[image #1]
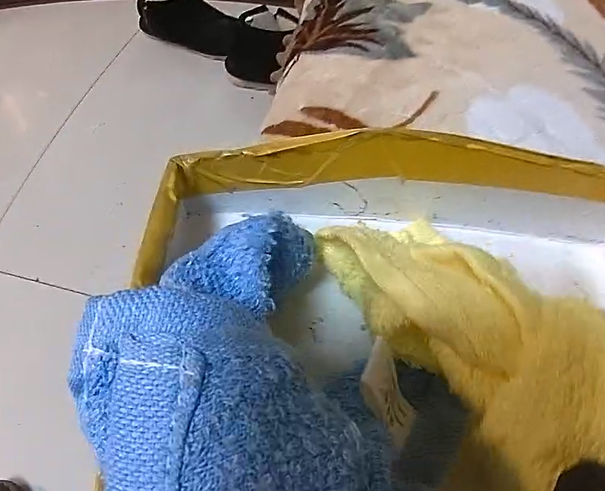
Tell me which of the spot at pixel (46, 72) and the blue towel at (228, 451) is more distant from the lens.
The spot at pixel (46, 72) is the more distant one.
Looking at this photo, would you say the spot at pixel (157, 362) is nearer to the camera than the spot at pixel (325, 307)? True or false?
true
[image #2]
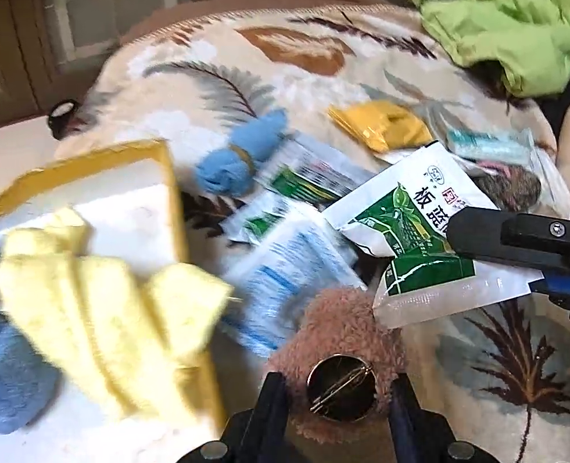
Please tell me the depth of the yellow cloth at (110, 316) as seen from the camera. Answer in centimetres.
Estimated at 14.7 cm.
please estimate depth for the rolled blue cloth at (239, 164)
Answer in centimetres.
24.4 cm from the camera.
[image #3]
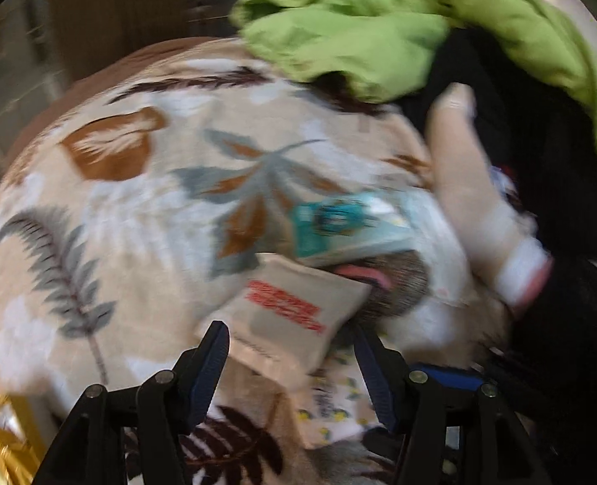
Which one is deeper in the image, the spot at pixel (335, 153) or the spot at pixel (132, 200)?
That would be the spot at pixel (335, 153).
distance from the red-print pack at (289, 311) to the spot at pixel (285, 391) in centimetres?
~5.5 cm
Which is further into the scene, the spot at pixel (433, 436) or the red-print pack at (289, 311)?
It would be the red-print pack at (289, 311).
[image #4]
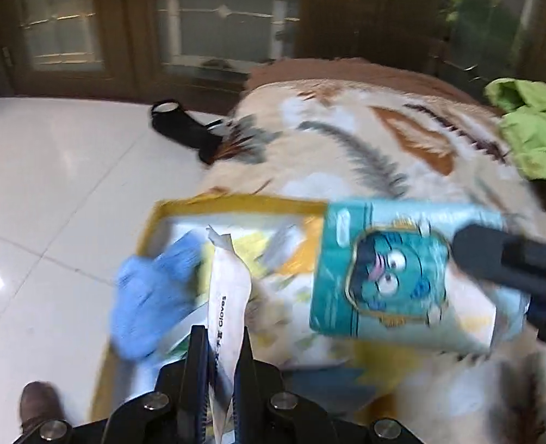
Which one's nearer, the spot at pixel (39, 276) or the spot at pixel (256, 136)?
The spot at pixel (256, 136) is nearer the lens.
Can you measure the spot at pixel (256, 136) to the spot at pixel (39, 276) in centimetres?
Close to 65.6 cm.
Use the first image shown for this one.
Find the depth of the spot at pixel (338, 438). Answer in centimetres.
That's 8.3 cm.
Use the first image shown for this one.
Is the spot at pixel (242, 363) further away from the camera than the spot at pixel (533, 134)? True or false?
false
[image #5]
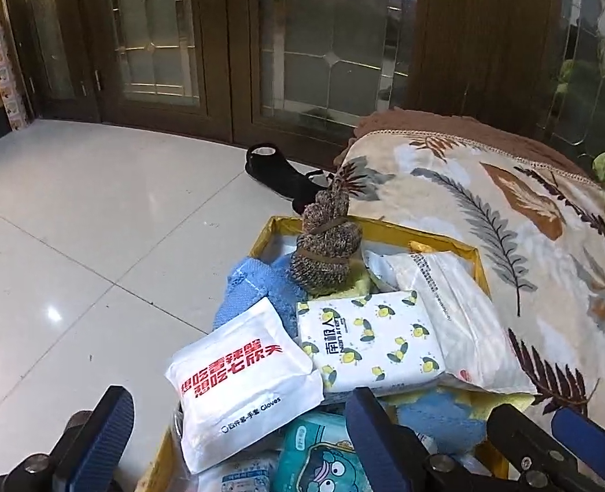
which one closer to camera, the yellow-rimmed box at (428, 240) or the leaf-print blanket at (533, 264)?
The yellow-rimmed box, I think.
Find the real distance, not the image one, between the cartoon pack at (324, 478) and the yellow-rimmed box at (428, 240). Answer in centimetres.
I get 20.2 cm.
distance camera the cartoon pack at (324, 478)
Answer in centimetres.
Around 14.5 cm.
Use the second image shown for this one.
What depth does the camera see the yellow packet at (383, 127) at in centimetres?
The yellow packet at (383, 127) sits about 26.8 cm away.
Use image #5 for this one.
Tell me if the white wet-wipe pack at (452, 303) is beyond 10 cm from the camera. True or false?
true
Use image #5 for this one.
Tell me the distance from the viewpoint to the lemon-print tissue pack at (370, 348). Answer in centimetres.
16.7 cm.
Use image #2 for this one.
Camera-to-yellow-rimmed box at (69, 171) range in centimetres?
The depth is 22.4 cm.
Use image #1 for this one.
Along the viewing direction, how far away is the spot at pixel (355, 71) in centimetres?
The depth is 24.3 cm.
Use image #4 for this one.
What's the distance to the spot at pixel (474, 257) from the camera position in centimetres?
10.1 cm from the camera.
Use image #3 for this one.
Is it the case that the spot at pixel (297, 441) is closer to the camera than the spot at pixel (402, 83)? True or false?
true
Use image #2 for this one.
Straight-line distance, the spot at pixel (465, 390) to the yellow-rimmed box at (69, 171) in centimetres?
roughly 30.5 cm
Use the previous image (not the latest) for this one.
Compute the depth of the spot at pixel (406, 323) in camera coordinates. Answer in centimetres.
It's 11.6 cm away.
